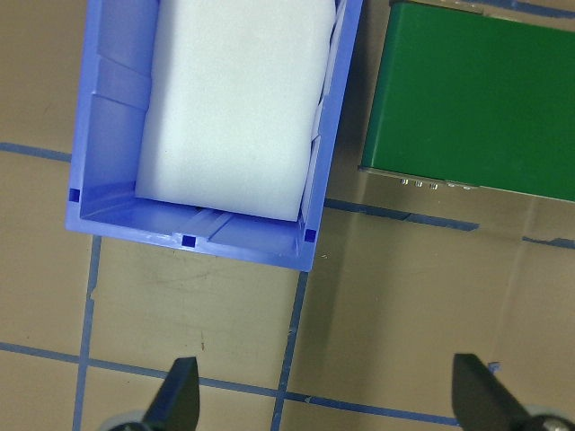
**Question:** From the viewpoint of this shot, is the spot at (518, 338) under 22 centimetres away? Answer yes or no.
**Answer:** no

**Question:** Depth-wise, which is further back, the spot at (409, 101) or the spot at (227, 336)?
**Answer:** spot at (227, 336)

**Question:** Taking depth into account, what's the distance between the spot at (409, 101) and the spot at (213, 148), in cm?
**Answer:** 20

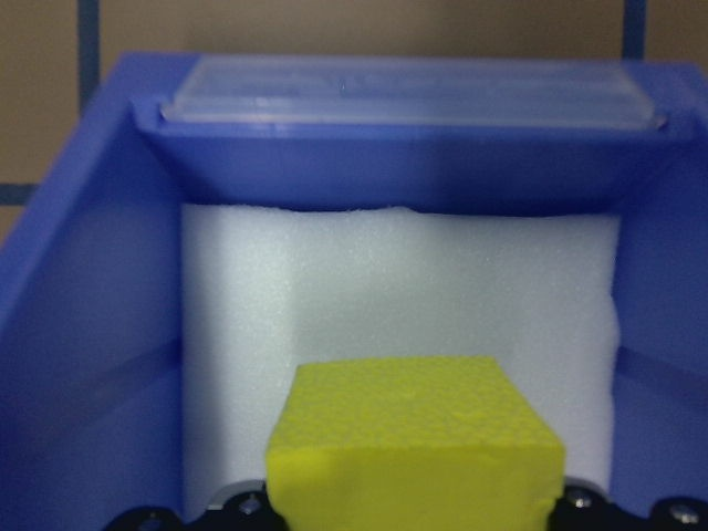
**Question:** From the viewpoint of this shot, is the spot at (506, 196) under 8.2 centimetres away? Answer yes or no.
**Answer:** no

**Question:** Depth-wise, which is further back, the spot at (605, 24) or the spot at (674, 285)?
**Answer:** spot at (605, 24)

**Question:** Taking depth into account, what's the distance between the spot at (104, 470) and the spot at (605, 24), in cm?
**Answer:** 25

